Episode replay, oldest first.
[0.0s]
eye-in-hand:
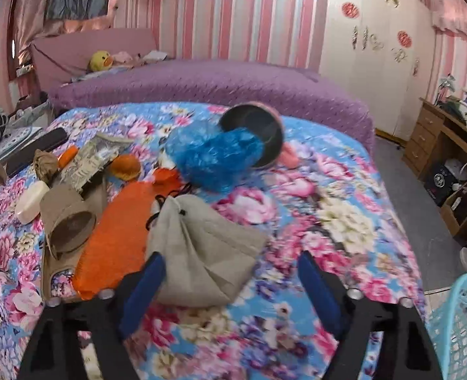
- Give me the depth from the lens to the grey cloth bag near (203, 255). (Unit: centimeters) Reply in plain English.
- 13.0 cm, roughly.
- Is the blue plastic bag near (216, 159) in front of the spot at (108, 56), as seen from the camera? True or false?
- True.
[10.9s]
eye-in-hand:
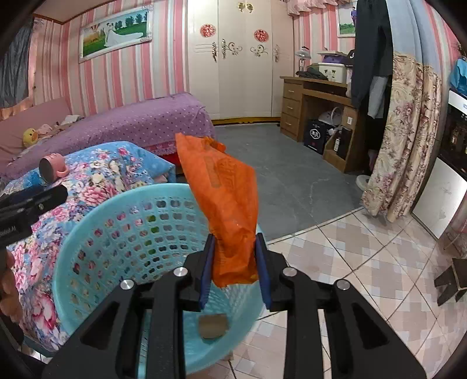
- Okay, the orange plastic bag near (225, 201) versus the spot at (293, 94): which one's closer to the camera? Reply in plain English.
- The orange plastic bag near (225, 201), I think.
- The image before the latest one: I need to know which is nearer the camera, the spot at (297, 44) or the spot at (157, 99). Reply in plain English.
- It looks like the spot at (157, 99) is nearer.
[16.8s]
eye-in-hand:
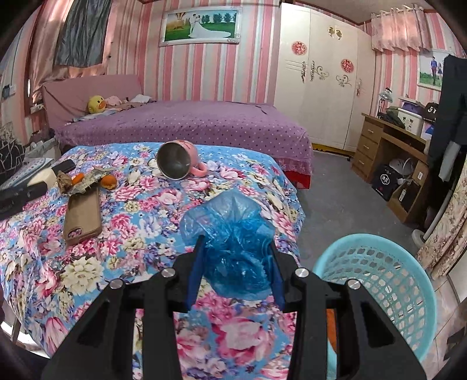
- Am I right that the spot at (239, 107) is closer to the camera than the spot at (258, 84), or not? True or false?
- True.
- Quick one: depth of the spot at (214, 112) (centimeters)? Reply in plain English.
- It's roughly 126.1 cm from the lens.
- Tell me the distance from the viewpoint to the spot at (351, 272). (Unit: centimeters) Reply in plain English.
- 26.0 cm.
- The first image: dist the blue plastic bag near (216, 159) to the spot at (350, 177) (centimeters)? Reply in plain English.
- Around 17.8 cm, point to point.
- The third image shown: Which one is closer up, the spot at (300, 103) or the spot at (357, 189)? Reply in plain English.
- Looks like the spot at (357, 189).
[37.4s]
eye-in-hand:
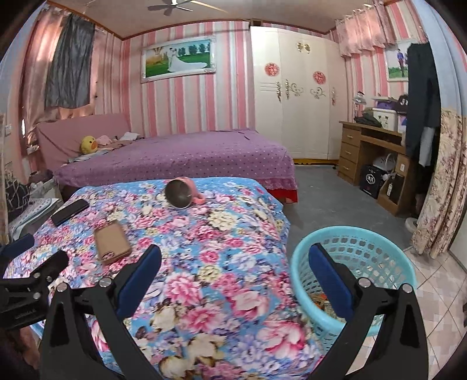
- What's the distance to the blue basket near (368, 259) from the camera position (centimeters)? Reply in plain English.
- 29.8 cm from the camera.
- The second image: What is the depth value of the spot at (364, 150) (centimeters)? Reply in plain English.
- 122.1 cm from the camera.
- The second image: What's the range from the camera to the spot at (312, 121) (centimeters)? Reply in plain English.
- Close to 165.1 cm.
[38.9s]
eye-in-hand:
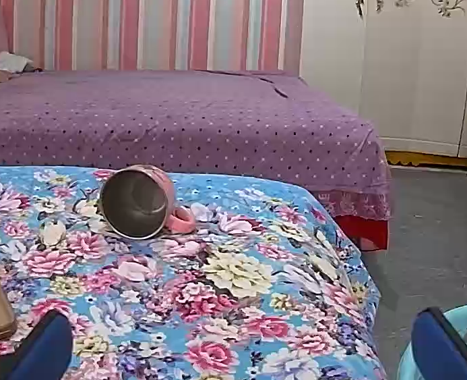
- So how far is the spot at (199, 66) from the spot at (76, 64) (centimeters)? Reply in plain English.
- approx 95.9 cm
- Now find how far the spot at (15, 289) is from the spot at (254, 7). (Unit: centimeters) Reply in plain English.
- Roughly 292.8 cm in a straight line.
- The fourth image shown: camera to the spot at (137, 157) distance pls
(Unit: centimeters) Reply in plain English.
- It's roughly 117.7 cm from the lens.
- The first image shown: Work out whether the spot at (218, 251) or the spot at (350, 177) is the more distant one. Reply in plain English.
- The spot at (350, 177).
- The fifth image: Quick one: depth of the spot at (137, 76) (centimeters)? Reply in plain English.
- Looks like 216.5 cm.
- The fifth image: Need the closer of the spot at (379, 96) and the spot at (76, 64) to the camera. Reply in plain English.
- The spot at (379, 96) is closer to the camera.
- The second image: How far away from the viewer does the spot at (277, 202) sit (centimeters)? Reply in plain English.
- Maybe 103.0 cm.
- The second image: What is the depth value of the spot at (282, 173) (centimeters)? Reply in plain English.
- The spot at (282, 173) sits about 131.3 cm away.
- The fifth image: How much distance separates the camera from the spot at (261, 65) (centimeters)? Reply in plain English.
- Estimated at 300.9 cm.
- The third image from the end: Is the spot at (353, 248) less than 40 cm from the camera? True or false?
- True.
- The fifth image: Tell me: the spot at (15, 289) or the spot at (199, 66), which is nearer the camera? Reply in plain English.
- The spot at (15, 289) is nearer the lens.
